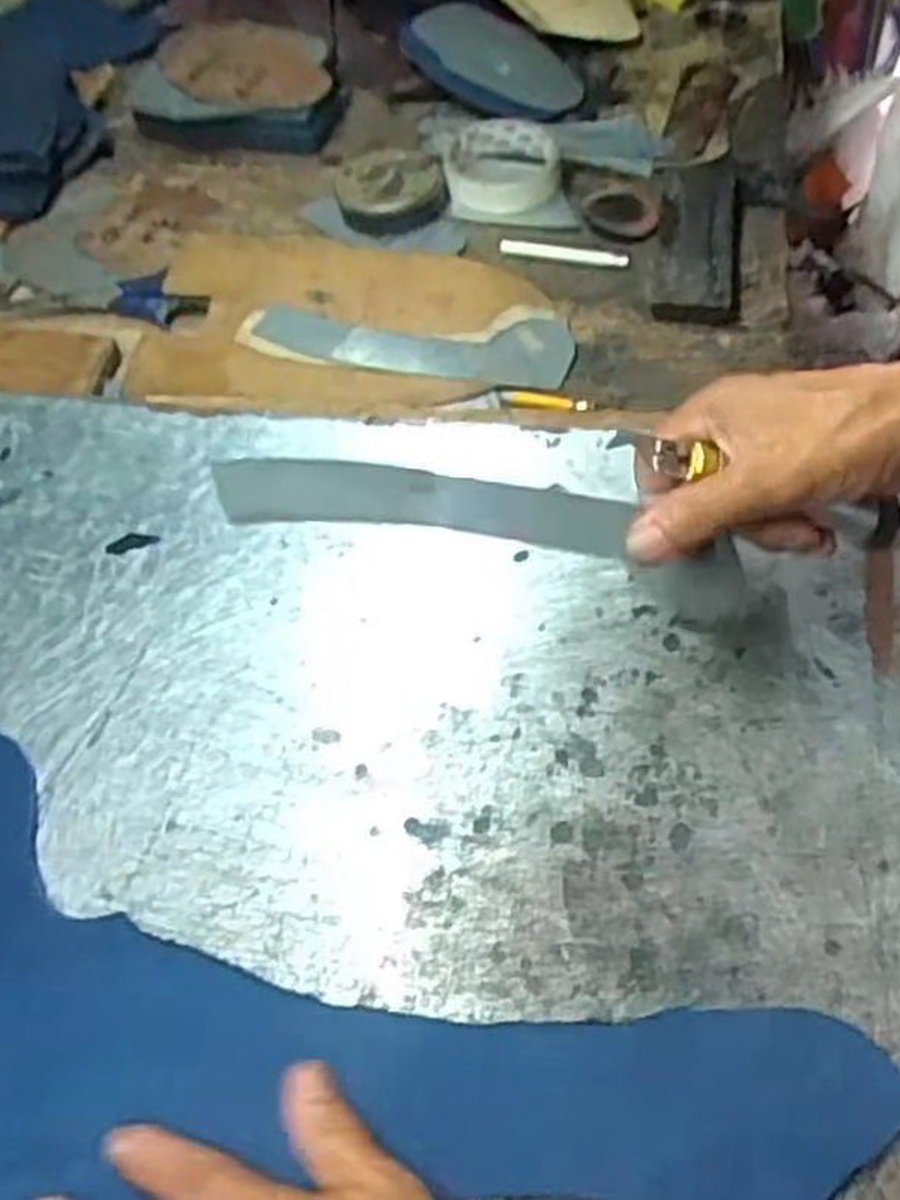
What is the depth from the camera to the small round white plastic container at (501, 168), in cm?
76.0
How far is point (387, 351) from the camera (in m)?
0.66
